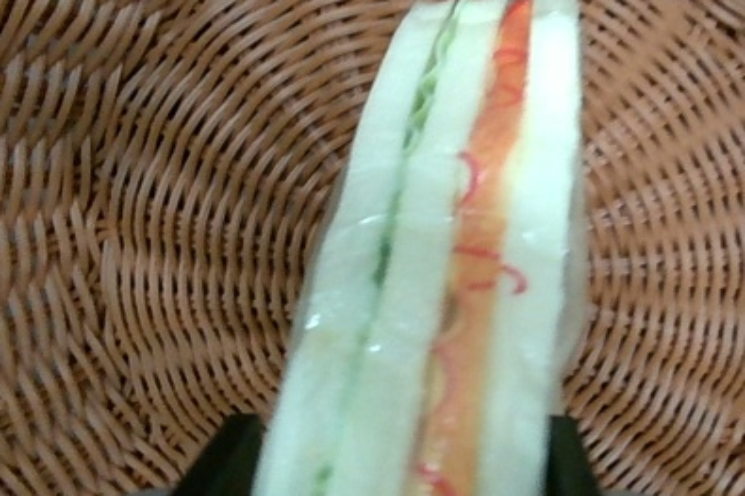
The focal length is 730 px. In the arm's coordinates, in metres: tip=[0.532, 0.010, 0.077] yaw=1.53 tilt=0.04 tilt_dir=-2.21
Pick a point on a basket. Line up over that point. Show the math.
Basket: at (78, 127)
Where the gripper would land: (405, 445)
Gap right in the picture ≈ -0.102 m
Gap up in the picture ≈ 0.071 m
Picture right, in the arm's axes = (cos(yaw), sin(yaw)) = (cos(1.53), sin(1.53)) = (0.041, 0.999)
Picture up, in the arm's axes = (-sin(yaw), cos(yaw)) = (-0.999, 0.041)
Move = gap right × picture right + gap up × picture up = -0.102 × (0.041, 0.999) + 0.071 × (-0.999, 0.041) = (-0.075, -0.099) m
Target = tip + move = (0.532, 0.010) + (-0.075, -0.099) = (0.457, -0.089) m
Distance to move = √((-0.075)² + (-0.099)²) = 0.124 m
Lined up already (within 0.02 m)? 0.124 ≥ 0.02, so no
